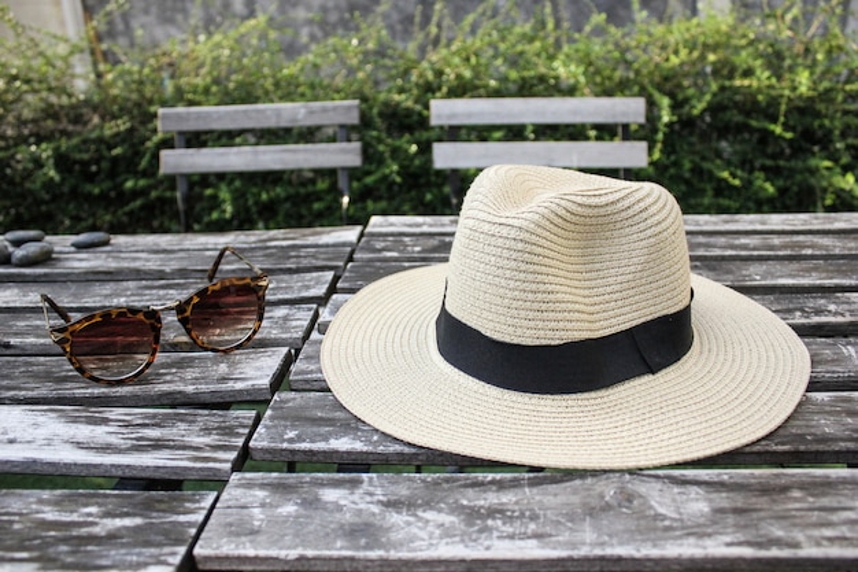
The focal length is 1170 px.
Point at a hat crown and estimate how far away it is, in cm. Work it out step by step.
Pixel: (564, 257)
Endpoints: (451, 259), (687, 251)
Span in pixels = sqrt((687 - 451)**2 + (259 - 251)**2) = 236 px
Actual span ~ 15.8 cm
Distance from the camera = focal length * actual span / span in pixels = 1170 * 15.8 / 236 = 78.3 cm
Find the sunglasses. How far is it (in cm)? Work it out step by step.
Pixel: (140, 325)
Endpoints: (63, 350), (263, 298)
Span in pixels = sqrt((263 - 63)**2 + (350 - 298)**2) = 207 px
Actual span ~ 14.8 cm
Distance from the camera = focal length * actual span / span in pixels = 1170 * 14.8 / 207 = 83.7 cm
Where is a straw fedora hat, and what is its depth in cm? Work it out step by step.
Pixel: (564, 334)
Endpoints: (333, 321), (806, 350)
Span in pixels = sqrt((806 - 333)**2 + (350 - 321)**2) = 474 px
Actual span ~ 31.6 cm
Distance from the camera = focal length * actual span / span in pixels = 1170 * 31.6 / 474 = 78.0 cm
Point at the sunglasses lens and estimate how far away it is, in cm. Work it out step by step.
Pixel: (114, 346)
Endpoints: (71, 353), (152, 339)
Span in pixels = sqrt((152 - 71)**2 + (353 - 339)**2) = 82 px
Actual span ~ 5.8 cm
Distance from the camera = focal length * actual span / span in pixels = 1170 * 5.8 / 82 = 82.8 cm
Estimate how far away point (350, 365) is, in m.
0.83
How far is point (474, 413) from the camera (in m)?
0.76
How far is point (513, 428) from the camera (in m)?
0.74
